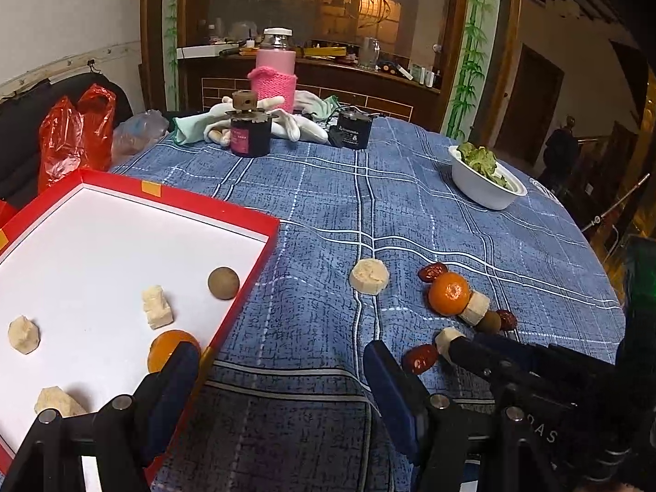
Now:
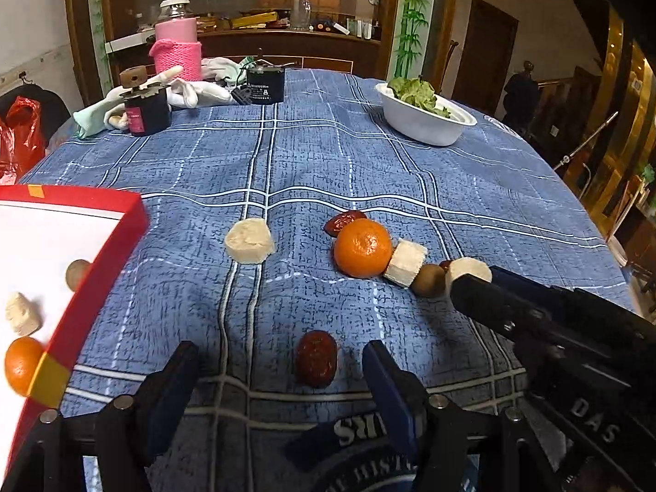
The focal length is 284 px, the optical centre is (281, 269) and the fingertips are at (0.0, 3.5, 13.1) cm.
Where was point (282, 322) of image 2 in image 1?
[396, 344]
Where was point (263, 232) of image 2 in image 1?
[383, 271]
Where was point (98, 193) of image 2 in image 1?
[230, 208]
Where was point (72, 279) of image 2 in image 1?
[217, 284]
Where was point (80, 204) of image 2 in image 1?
[206, 214]
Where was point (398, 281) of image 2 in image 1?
[468, 321]
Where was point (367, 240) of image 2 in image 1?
[456, 288]
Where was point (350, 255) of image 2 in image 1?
[443, 298]
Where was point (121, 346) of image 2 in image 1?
[266, 346]
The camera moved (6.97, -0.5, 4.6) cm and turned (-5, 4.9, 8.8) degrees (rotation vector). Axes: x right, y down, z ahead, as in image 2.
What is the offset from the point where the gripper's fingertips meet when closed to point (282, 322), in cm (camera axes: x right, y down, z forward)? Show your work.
Same point in image 1: (396, 344)
Lens distortion: too large to triangulate
Estimated depth ≈ 14.9 cm
Right of the camera = (x − centre x) × depth / focal length = (282 − 281) × 14.9 / 284 = 0.1 cm
Down from the camera = (y − centre y) × depth / focal length = (322 − 269) × 14.9 / 284 = 2.8 cm
From the fingertips = (right, down, depth) − fingertips = (0.1, 2.8, 14.9) − (0.0, 3.5, 13.1) = (0.1, -0.7, 1.8) cm
If I closed now, would that point be between the fingertips? no
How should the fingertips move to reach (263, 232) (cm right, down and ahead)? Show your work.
Same point in image 1: (383, 271)
Lens distortion: small
Without the rotation = (383, 271) rotated by (5, -4.9, -8.8) degrees = (354, 233)
Parallax in x = 354 − 263 = 91 px
Pixels from centre = 354 − 281 = 73 px
Depth = (focal length × move right − pixels from centre × move ahead) / parallax = (284 × 6.97 − 73 × 4.6) / 91 = (1979.48 − 335.8) / 91 = 1643.68 / 91 = 18.1 cm
Right of the camera = (x − centre x) × depth / focal length = (263 − 281) × 18.1 / 284 = -1.1 cm
Down from the camera = (y − centre y) × depth / focal length = (232 − 269) × 18.1 / 284 = -2.4 cm
From the fingertips = (right, down, depth) − fingertips = (-1.1, -2.4, 18.1) − (0.0, 3.5, 13.1) = (-1.1, -5.9, 5.0) cm
If I closed now, would that point be between the fingertips? no
